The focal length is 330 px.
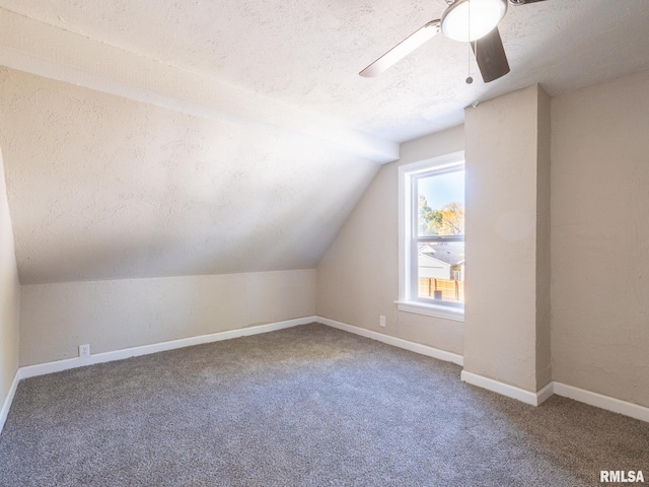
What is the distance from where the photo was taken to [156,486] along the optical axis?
5.13ft

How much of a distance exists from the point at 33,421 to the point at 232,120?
2.43 metres

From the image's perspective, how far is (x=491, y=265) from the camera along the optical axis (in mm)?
2598

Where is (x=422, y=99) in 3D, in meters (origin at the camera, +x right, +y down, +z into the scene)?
(0.77, -1.13, 2.59)

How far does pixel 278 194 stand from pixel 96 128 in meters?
1.61

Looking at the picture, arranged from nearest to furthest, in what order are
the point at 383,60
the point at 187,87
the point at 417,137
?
the point at 383,60
the point at 187,87
the point at 417,137

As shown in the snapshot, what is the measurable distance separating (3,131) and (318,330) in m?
3.59

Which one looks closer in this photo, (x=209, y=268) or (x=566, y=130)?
(x=566, y=130)

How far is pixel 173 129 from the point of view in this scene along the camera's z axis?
234 centimetres

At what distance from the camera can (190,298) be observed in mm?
3818

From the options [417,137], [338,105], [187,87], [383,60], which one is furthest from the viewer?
[417,137]

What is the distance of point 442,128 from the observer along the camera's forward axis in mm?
3186

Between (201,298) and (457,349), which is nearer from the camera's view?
(457,349)

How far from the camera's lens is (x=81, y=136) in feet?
6.93

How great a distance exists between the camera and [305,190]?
3.49 meters

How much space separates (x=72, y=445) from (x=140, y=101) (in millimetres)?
2099

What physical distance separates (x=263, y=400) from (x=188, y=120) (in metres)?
2.12

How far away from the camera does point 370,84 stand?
92.3 inches

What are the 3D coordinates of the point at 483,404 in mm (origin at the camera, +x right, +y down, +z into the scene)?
(1143, 1158, 2361)

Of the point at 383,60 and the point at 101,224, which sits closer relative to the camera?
the point at 383,60

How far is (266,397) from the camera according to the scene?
250 centimetres

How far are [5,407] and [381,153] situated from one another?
11.9 ft

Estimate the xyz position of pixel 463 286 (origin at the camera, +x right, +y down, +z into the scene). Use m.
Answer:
(1.27, 0.39, 2.99)
